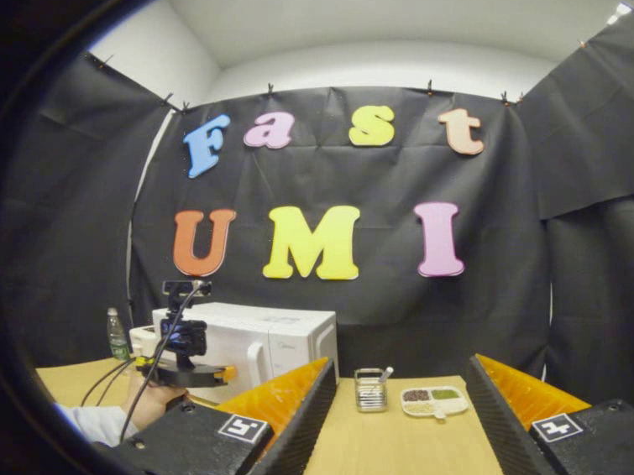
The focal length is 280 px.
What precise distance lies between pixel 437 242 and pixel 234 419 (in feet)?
3.041

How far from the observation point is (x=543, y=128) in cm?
74.0

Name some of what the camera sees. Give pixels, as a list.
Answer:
- light wooden table (397, 459)

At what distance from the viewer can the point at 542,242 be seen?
30.13 inches

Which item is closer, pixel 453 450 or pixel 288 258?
pixel 453 450

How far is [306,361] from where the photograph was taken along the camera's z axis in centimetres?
47.2

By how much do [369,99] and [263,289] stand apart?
105.0cm

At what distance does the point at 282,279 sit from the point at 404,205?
54.7cm

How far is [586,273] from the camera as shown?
521 mm

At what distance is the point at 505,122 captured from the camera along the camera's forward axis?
3.025 ft

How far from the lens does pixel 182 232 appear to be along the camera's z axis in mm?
1052

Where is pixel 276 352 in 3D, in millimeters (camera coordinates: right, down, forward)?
(-93, 252, 487)

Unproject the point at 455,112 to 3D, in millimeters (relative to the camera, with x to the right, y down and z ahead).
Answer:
(583, -673, 997)

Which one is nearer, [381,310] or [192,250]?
[381,310]

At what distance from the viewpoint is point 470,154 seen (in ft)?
3.054

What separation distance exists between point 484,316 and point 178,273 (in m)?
1.205

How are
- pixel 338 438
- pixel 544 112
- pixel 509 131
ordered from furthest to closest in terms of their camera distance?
pixel 509 131, pixel 544 112, pixel 338 438

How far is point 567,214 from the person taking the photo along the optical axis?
63.5 centimetres
